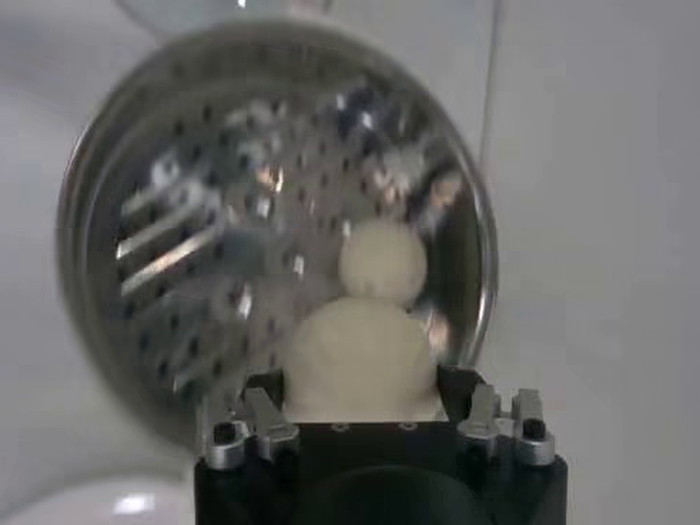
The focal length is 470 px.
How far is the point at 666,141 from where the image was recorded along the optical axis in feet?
2.500

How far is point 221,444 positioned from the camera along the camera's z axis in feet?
0.473

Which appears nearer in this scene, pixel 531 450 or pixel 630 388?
pixel 531 450

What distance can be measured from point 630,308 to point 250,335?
594mm

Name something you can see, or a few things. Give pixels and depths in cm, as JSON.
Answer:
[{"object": "baozi", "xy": [362, 364], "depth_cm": 22.2}]

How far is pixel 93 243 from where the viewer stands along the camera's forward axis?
308mm

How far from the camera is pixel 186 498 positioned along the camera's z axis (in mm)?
429

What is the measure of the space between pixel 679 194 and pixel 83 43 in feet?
2.789

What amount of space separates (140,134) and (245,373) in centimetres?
18.5

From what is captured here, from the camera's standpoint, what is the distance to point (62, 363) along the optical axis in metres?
0.422

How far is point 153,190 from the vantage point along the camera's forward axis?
1.096 feet

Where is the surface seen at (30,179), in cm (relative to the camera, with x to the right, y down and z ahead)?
(-30.0, -7.8, 43.2)

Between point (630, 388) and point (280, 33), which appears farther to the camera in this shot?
point (630, 388)

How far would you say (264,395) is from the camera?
18.5 centimetres

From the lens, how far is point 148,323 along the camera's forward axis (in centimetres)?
32.3

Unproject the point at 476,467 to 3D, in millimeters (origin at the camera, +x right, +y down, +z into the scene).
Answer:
(39, 63, 144)

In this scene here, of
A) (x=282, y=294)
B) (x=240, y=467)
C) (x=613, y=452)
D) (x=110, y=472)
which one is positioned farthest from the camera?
(x=613, y=452)

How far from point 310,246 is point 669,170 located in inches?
26.42
